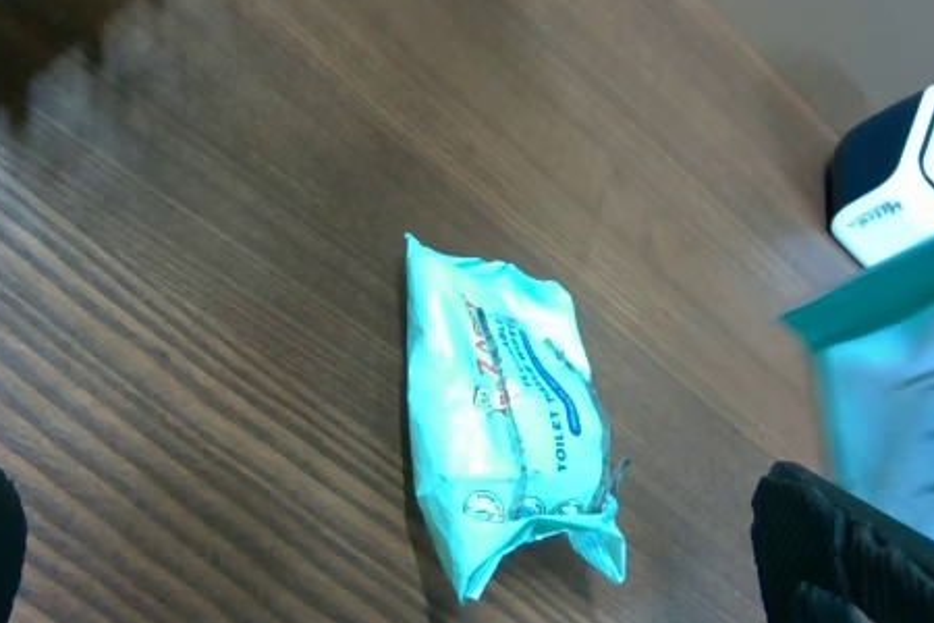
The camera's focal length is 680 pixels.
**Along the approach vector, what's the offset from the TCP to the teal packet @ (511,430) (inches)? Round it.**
4 inches

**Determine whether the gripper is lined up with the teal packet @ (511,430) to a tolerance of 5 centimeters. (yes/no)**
no

